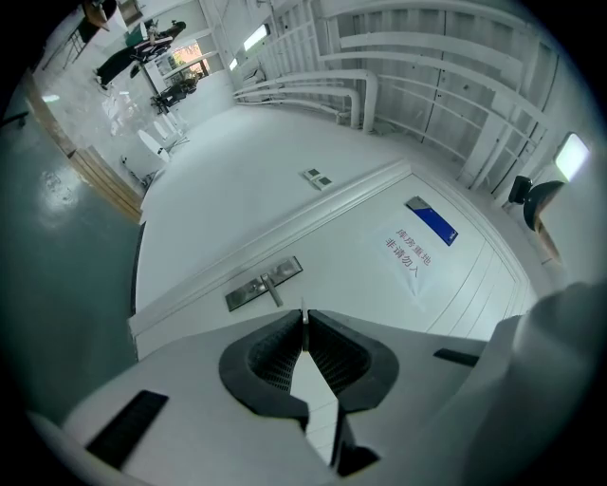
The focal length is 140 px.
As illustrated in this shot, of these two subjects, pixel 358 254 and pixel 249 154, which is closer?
pixel 358 254

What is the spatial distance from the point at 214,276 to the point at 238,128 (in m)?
2.25

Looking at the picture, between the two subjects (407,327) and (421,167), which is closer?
(407,327)

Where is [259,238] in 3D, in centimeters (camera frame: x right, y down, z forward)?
(-18.9, -1.5, 61.2)

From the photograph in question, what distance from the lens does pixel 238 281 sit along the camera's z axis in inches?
21.83

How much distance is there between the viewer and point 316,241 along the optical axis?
1.944ft

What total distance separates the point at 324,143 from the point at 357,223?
797 mm

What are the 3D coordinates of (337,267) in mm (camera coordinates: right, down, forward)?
(130, 94, 526)

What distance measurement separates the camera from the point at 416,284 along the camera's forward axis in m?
0.44

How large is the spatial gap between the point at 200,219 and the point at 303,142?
978 mm

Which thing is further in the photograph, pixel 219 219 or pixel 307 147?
pixel 307 147

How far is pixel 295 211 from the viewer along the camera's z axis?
2.236 ft

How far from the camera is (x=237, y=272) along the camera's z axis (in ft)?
1.88

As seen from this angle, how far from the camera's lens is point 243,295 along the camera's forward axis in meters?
0.52

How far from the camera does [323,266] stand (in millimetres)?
537

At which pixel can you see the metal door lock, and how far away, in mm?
[264,283], 529 mm

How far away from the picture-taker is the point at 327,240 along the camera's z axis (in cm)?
58.7

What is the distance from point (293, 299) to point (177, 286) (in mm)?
589
